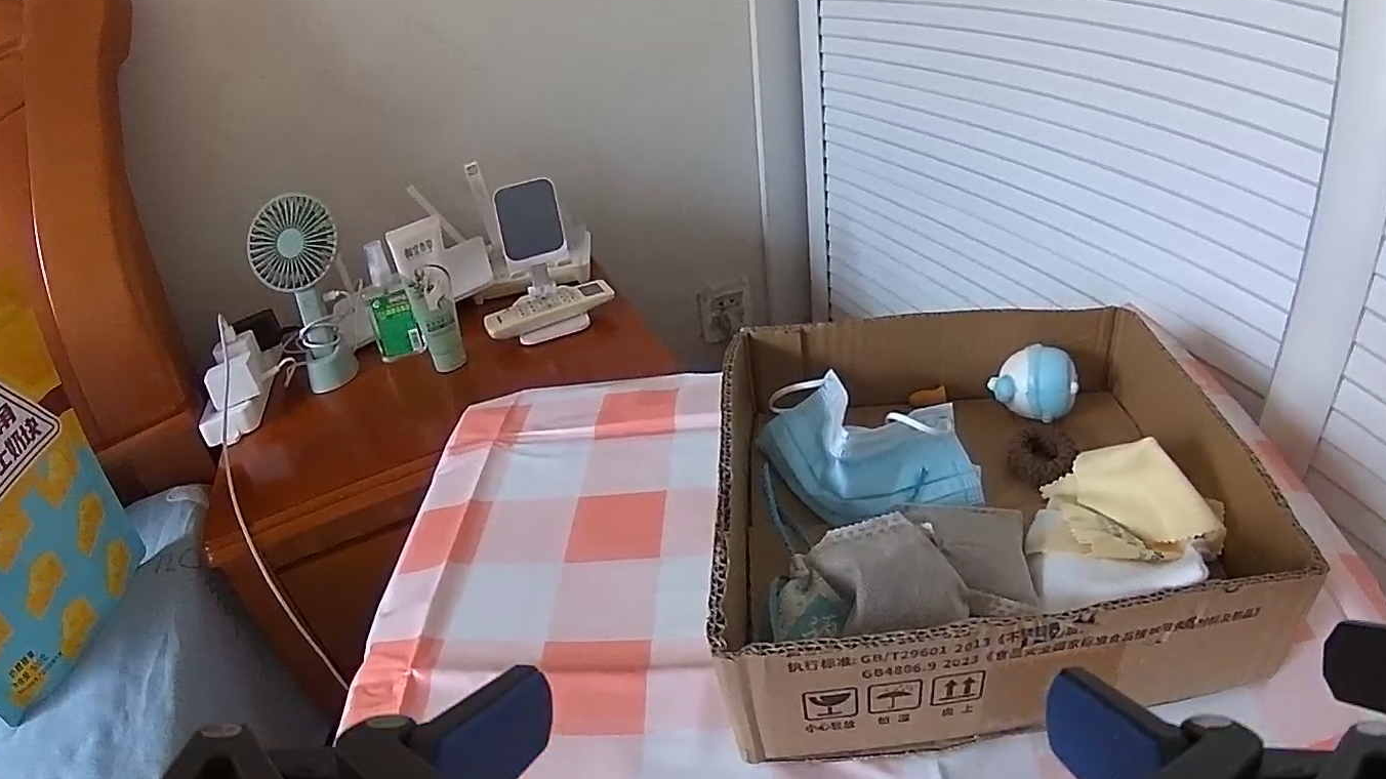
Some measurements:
If the wooden nightstand near x=332, y=477 were turned to face away from the brown knobbly scrunchie near x=1038, y=454, which way would it face in the image, left or right?
(1) right
(2) left

2

Taking x as the pixel column, increasing rightward, which object would argmax over x return: the small green fan near x=292, y=232 or the brown knobbly scrunchie near x=1038, y=454?
(1) the brown knobbly scrunchie
(2) the small green fan

1

Printing this photo line by line beginning at the top, would the brown knobbly scrunchie near x=1038, y=454 start printing earlier than the small green fan near x=292, y=232?
(1) no
(2) yes

1

Which half of the picture would contain the cardboard box near x=959, y=681, right or left, after a flip that keeps the top and bottom edges where they are?
(1) left
(2) right

1

A tray lid slides in from the camera's right side. Which is hidden first: the wooden nightstand near x=332, y=477 or the glossy round blue-and-white animal toy near x=1038, y=384?
(1) the glossy round blue-and-white animal toy
(2) the wooden nightstand

1

